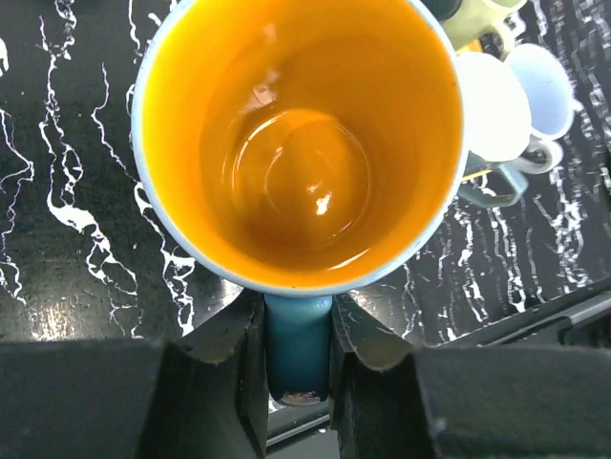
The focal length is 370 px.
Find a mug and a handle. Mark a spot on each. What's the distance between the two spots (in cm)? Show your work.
Mug: at (300, 155), depth: about 14.8 cm
Handle: at (298, 322), depth: about 11.0 cm
Gap across the image: about 5.7 cm
Depth gap = 14.8 - 11.0 = 3.8 cm
Total distance = sqrt(gap across the image^2 + depth gap^2) = sqrt(5.7^2 + 3.8^2) = 6.9 cm
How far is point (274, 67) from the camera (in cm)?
12.5
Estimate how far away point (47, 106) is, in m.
0.258
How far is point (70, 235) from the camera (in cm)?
25.3
